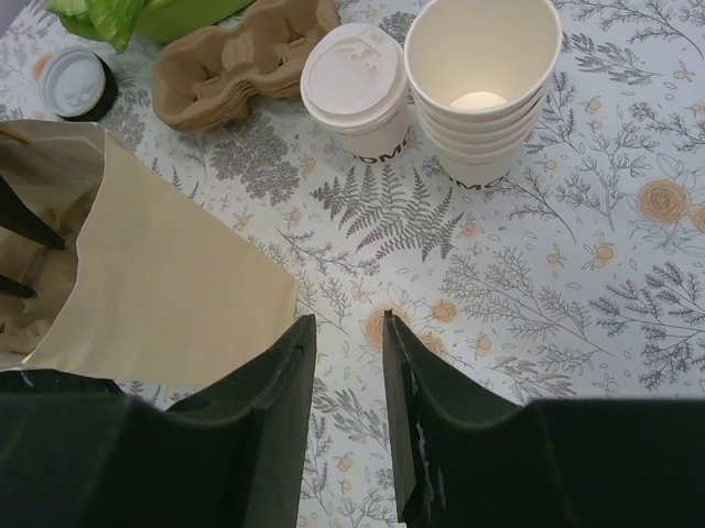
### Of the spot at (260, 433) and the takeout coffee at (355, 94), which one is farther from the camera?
the takeout coffee at (355, 94)

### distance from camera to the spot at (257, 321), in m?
approximately 0.357 meters

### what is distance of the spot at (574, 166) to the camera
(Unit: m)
approximately 0.395 meters

